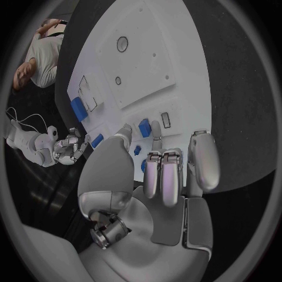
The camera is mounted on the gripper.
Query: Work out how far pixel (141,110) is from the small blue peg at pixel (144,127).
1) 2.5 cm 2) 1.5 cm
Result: 1)
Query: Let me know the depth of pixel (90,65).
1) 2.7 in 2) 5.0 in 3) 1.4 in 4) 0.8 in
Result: 2)
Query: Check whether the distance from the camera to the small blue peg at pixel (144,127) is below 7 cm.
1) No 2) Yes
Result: 1)
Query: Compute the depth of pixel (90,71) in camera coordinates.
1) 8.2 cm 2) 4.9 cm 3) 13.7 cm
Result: 3)
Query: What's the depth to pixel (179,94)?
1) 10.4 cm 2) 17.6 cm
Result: 1)
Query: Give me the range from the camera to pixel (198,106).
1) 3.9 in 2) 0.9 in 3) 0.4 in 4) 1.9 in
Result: 1)
